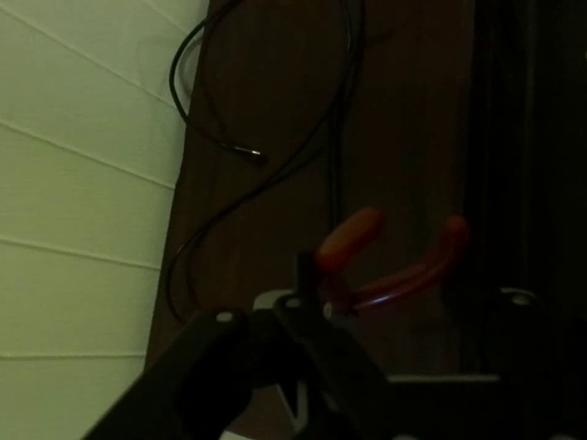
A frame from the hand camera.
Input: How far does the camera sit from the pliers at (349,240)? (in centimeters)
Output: Maybe 15.2 centimeters.
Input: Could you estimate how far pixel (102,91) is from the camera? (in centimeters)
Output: About 39.6 centimeters from the camera.
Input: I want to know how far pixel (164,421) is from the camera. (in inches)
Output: I'd estimate 3.2 inches.
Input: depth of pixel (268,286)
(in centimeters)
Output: 34.9 centimeters, roughly.
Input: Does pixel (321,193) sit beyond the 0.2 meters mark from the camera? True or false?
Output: true
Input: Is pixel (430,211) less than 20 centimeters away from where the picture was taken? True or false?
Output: false
